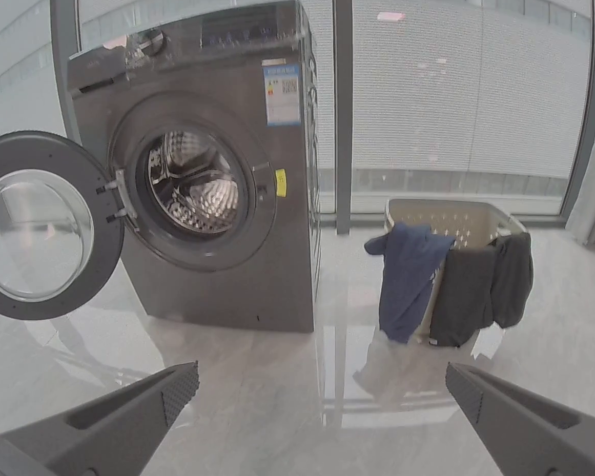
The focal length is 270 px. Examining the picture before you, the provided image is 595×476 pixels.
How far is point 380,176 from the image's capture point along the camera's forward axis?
1314 mm

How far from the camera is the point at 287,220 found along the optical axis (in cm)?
59.5

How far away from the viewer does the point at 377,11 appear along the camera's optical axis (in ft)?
3.007

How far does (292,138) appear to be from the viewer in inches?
19.77

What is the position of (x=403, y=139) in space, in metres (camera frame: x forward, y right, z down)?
(1.206, 0.518, -0.488)

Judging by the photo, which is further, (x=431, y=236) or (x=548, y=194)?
(x=548, y=194)

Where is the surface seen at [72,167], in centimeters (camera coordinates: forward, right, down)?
(49.6, -51.9, -15.7)

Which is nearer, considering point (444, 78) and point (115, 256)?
point (115, 256)

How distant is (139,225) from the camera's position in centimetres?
67.5

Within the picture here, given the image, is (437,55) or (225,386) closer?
(225,386)

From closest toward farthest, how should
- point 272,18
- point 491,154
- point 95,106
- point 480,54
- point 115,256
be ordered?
point 272,18 → point 95,106 → point 115,256 → point 480,54 → point 491,154

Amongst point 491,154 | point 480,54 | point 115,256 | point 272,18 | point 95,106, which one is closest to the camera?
point 272,18

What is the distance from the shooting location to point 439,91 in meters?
1.063

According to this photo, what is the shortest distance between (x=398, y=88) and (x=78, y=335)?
168.4cm

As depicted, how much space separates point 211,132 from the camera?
52.6cm

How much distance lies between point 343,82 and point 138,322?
1.204 m

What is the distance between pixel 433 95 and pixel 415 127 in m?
0.182

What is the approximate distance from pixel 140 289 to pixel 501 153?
1769 millimetres

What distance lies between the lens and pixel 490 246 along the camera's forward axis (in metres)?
0.562

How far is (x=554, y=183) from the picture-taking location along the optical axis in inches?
46.68

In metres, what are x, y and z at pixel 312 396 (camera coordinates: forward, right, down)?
(0.616, 0.035, 0.402)

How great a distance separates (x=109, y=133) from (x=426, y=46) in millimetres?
1287

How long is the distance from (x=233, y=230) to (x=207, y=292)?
0.767 ft
